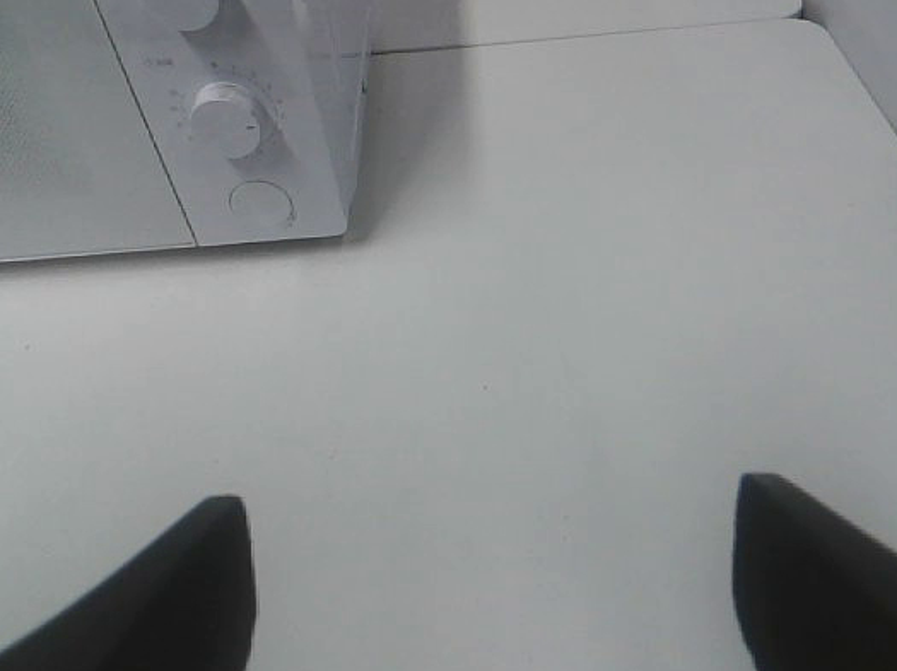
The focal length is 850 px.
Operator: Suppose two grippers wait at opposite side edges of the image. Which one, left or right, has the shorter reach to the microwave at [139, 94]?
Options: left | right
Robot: left
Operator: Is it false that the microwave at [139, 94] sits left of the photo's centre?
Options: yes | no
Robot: no
